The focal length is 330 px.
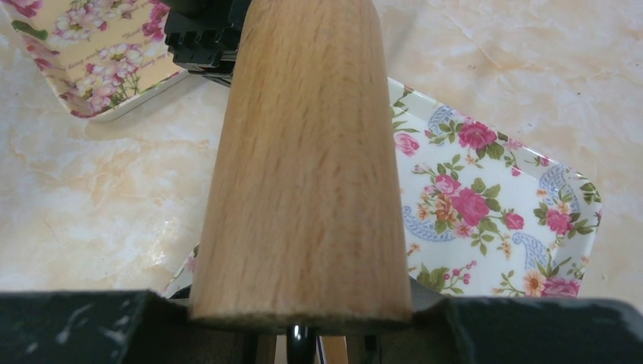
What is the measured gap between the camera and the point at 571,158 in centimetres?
24.6

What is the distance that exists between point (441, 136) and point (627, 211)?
14.0 centimetres

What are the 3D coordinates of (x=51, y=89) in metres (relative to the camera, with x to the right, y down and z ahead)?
(-0.215, -0.076, 0.257)

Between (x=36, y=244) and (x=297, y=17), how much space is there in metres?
0.241

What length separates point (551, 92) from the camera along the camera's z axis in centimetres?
26.5

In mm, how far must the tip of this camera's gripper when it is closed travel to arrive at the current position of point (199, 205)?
114

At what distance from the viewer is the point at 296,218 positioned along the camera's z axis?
6.1 centimetres

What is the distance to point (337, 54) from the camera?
0.084 metres

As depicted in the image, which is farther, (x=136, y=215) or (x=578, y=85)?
(x=578, y=85)

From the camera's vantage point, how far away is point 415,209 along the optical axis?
0.744 ft

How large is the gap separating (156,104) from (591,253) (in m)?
0.334

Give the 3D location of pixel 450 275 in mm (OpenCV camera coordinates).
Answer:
(84, 59, 213)

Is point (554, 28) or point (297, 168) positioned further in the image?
point (554, 28)

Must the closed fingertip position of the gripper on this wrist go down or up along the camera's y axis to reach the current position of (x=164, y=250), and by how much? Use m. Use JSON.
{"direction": "down", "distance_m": 0.024}

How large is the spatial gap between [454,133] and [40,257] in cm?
30.3

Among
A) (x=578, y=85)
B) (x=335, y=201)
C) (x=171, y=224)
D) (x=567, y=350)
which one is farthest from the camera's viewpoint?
(x=578, y=85)

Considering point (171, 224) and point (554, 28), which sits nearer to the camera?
point (171, 224)

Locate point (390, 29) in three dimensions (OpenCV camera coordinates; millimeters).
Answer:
(60, -135, 284)

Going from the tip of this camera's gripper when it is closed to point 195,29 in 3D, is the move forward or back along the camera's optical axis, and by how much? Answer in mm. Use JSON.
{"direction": "forward", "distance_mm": 20}

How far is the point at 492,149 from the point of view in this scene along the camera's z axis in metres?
0.243

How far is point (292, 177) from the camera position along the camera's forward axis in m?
0.066

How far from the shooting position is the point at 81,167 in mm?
236

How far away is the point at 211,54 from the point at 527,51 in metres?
0.263

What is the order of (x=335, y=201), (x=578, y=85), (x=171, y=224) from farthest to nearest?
(x=578, y=85) → (x=171, y=224) → (x=335, y=201)

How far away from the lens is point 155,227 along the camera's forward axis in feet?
0.729

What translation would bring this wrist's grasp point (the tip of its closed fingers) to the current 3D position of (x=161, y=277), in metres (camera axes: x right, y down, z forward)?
(-0.100, 0.040, 0.062)

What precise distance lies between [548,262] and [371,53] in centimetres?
20.8
